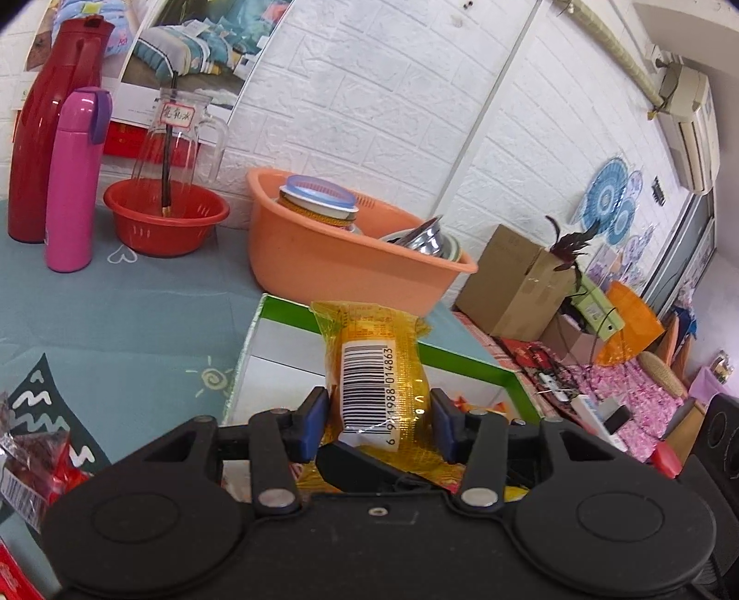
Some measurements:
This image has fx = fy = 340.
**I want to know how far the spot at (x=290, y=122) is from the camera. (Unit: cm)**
48

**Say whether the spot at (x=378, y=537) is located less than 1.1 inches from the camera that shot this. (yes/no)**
no

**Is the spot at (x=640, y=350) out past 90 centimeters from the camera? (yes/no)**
yes

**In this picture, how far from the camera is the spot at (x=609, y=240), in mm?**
1120

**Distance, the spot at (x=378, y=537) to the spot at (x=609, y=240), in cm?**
145

